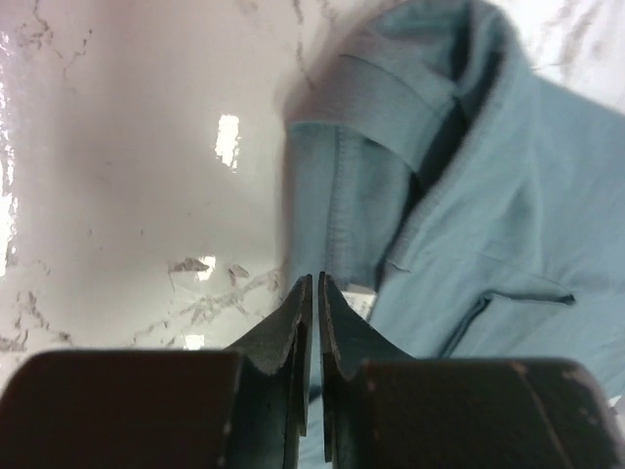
The actual distance between the surface at 351,43 and the surface at 354,238 is close to 3 inches.
From the camera's viewpoint, the farther of the surface at 454,143 and the surface at 494,331 is the surface at 494,331.
Of the surface at 351,43 and the surface at 546,120, the one nearer the lens is the surface at 351,43.
